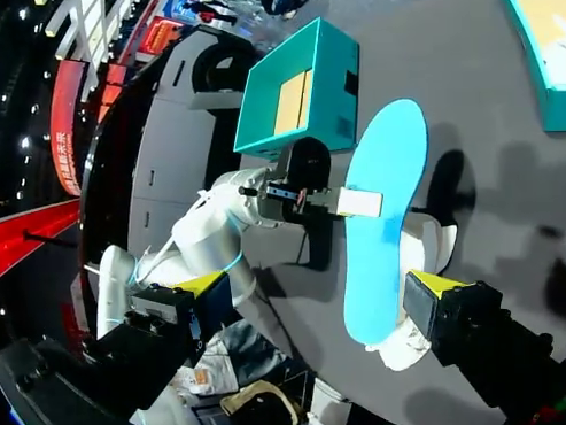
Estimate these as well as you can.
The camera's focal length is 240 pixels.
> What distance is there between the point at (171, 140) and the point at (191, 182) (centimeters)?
around 49.5 centimeters
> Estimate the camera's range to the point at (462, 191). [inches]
around 12.2 inches
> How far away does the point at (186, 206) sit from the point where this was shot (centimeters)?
around 251.3 centimeters
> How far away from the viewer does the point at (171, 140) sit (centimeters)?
around 232.8 centimeters
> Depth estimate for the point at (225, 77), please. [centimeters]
around 257.3 centimeters
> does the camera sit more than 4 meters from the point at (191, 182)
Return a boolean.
false
